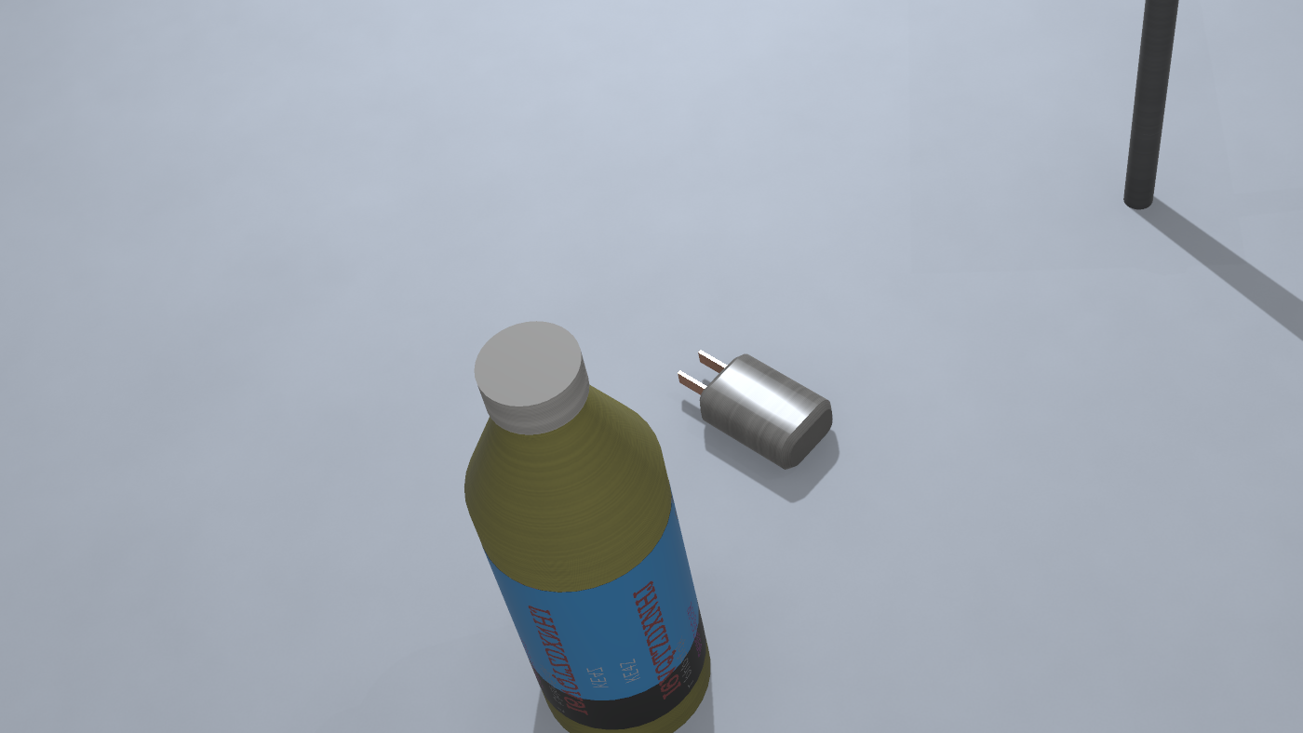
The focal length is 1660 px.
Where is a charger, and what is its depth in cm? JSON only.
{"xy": [762, 408], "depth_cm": 63.3}
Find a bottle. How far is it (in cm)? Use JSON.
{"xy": [584, 539], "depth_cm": 47.7}
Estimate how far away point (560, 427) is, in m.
0.462
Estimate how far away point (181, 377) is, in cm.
71.3
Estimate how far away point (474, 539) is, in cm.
63.8
